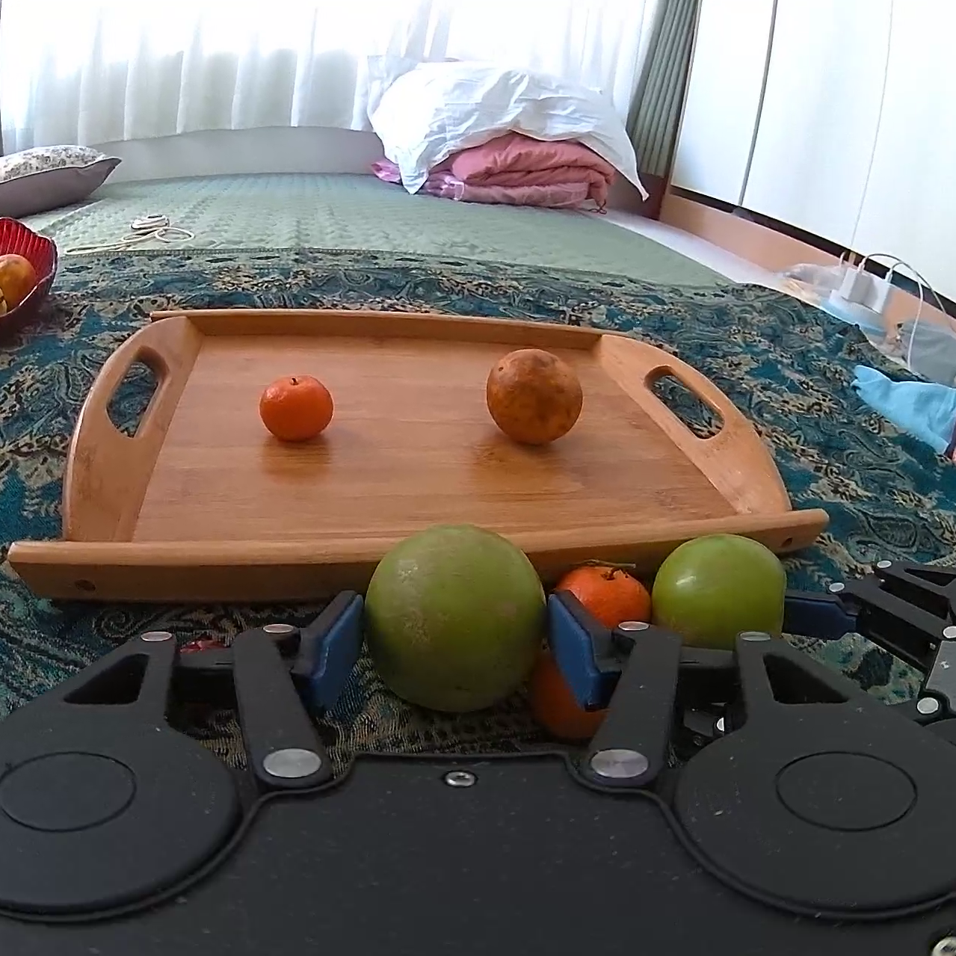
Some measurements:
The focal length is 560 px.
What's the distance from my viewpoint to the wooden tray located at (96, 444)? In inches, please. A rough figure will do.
8
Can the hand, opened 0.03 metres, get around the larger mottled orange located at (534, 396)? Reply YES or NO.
NO.
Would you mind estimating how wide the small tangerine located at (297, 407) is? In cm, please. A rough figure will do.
4
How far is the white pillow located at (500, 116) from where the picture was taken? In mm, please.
1231
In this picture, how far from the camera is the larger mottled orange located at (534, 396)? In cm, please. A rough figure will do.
28
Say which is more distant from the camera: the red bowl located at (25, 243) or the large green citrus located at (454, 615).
red bowl
